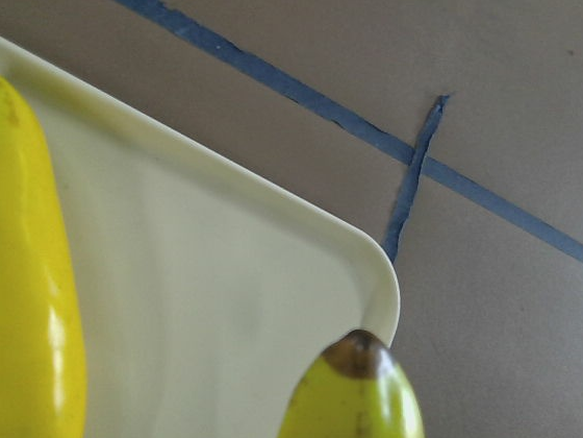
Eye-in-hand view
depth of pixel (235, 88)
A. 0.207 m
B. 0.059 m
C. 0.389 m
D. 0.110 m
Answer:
A.
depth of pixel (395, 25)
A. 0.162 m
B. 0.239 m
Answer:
B.
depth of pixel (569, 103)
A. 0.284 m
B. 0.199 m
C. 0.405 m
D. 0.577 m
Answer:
A.
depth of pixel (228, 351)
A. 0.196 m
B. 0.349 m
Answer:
A.
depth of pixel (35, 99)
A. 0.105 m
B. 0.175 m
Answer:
B.
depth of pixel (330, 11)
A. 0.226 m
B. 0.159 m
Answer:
A.
